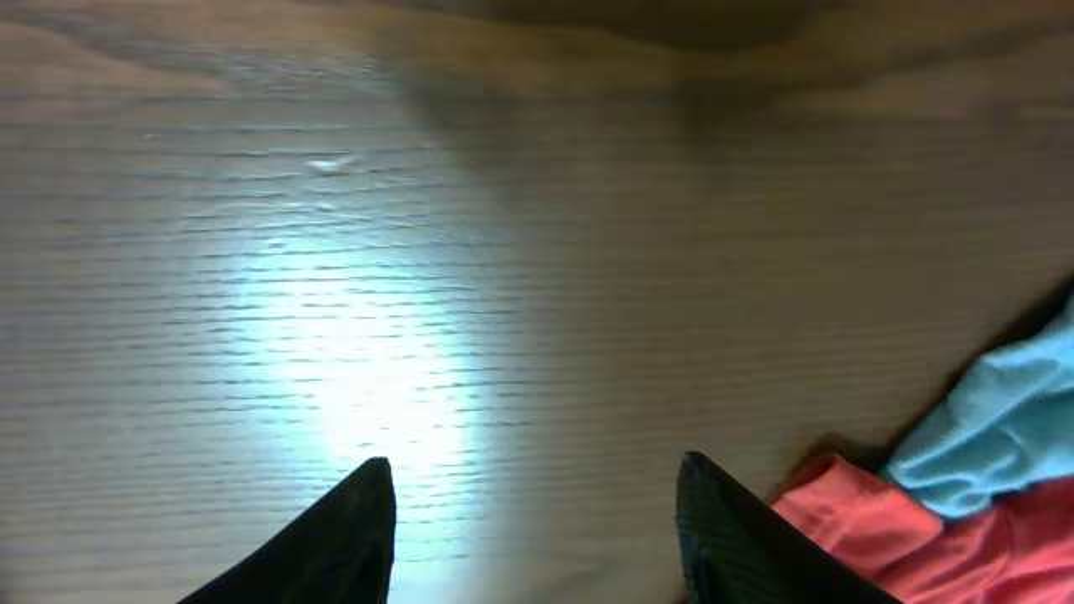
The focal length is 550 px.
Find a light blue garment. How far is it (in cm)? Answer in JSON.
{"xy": [990, 445], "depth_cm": 19.7}
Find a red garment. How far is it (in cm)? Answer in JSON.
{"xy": [997, 559], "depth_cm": 20.5}
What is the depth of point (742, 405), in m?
0.191
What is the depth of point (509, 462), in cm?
18.9
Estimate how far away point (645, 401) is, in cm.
18.5
